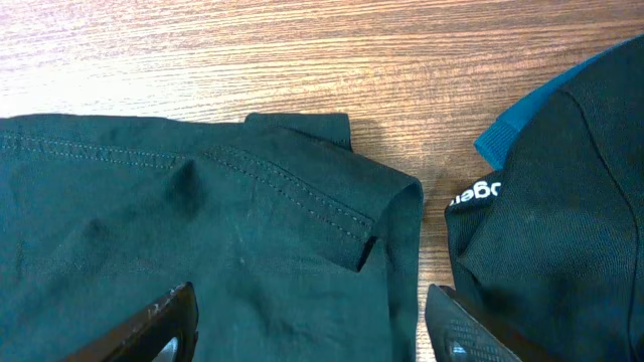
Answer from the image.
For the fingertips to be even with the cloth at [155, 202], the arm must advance 8 cm.
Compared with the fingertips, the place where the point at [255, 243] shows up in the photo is higher.
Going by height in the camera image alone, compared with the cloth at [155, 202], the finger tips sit lower.
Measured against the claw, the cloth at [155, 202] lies left.
